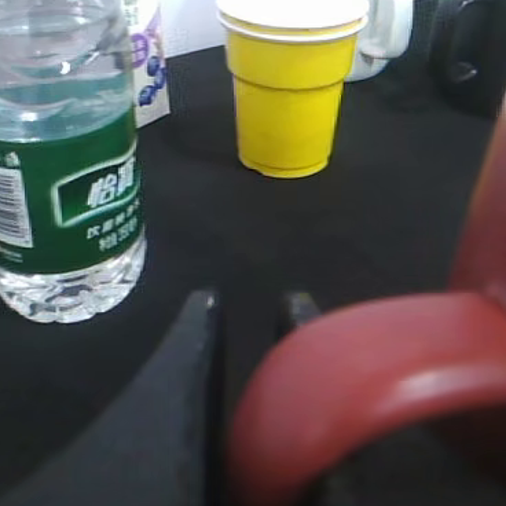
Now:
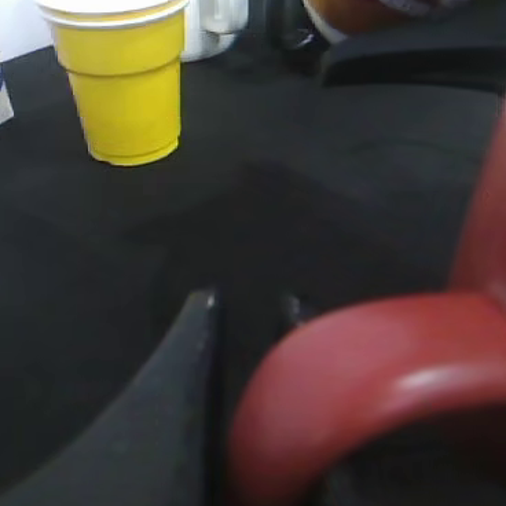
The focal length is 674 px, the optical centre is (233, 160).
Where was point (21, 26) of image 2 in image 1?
[182, 27]
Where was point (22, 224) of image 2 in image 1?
[176, 219]
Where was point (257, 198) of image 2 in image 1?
[408, 230]
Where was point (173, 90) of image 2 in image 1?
[333, 110]
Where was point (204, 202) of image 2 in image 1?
[353, 226]
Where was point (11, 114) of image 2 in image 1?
[168, 111]
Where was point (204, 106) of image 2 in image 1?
[353, 128]
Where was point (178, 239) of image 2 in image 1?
[326, 259]
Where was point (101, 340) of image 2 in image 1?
[250, 346]
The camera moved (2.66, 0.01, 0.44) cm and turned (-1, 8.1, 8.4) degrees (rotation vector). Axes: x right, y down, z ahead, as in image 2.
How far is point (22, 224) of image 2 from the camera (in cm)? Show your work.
Same point in image 1: (176, 219)
Lens distortion: small
Corrected for the turn = (176, 219) rotated by (1, -8.1, -8.4) degrees = (87, 223)
Parallax in x = 87 − 22 = 65 px
Pixels from centre = 87 − 233 = -146 px
Depth = (focal length × move right − pixels from centre × move ahead) ÷ parallax = (674 × 2.66 − (-146) × 0.44) ÷ 65 = (1792.84 − (-64.24)) ÷ 65 = 1857.08 ÷ 65 = 28.6 cm
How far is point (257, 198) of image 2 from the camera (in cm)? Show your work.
Same point in image 1: (408, 230)
Lens distortion: small
Corrected for the turn = (408, 230) rotated by (1, -8.1, -8.4) degrees = (317, 198)
Parallax in x = 317 − 257 = 60 px
Pixels from centre = 317 − 233 = 84 px
Depth = (focal length × move right − pixels from centre × move ahead) ÷ parallax = (674 × 2.66 − 84 × 0.44) ÷ 60 = (1792.84 − 36.96) ÷ 60 = 1755.88 ÷ 60 = 29.3 cm
